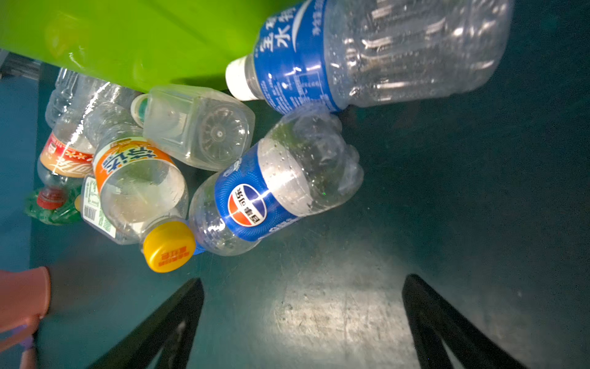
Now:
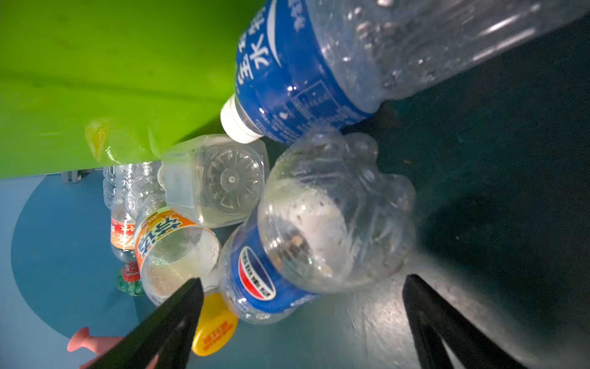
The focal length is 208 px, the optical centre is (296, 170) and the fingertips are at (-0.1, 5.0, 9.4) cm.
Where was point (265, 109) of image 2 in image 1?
[273, 76]
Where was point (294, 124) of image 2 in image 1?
[289, 94]
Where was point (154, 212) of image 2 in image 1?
[126, 138]
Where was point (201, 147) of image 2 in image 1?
[207, 97]
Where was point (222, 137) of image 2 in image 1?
[225, 96]
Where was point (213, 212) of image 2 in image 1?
[199, 154]
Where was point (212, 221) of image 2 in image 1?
[196, 160]
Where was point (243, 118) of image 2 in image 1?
[248, 77]
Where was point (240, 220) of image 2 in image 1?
[216, 169]
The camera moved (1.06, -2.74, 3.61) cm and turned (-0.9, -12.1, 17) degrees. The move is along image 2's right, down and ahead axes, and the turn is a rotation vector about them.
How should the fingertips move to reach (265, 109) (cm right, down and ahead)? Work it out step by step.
In image 1: (273, 76)
Lens distortion: small, but non-square pixels can throw off triangulation
Depth ≈ 8.7 cm
Right of the camera ≈ -1.3 cm
Down from the camera ≈ -2.4 cm
Offset = (right, down, depth) - fingertips = (-1.3, -2.4, 8.7) - (-0.1, 5.0, 9.4) = (-1.2, -7.4, -0.7) cm
Between the fingers? no
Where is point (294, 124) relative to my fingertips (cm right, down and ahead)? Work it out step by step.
In image 1: (289, 94)
Lens distortion: small, but non-square pixels can throw off triangulation
Depth ≈ 8.8 cm
Right of the camera ≈ -0.1 cm
Down from the camera ≈ -1.8 cm
Offset = (right, down, depth) - fingertips = (-0.1, -1.8, 8.8) - (-0.1, 5.0, 9.4) = (0.0, -6.8, -0.6) cm
Between the fingers? no
